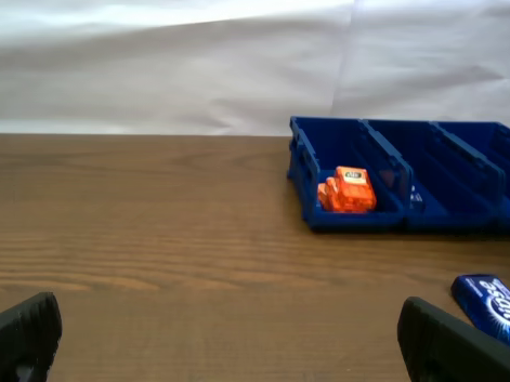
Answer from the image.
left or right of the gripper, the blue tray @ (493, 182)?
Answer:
Going by the photo, right.
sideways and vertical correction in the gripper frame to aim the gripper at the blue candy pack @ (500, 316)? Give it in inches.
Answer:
You'd move 8.2 in to the right and 5.3 in down.
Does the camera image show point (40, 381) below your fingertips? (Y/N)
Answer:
Y.
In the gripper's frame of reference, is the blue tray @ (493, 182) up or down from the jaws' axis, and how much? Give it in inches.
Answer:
For the arm to point straight at the blue tray @ (493, 182), its up/down shift in the gripper's own frame is 3.4 in down.
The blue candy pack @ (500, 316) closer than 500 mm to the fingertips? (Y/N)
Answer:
Y.
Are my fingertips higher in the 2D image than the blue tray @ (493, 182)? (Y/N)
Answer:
N.
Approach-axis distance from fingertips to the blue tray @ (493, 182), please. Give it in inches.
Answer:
Still 11.1 in.
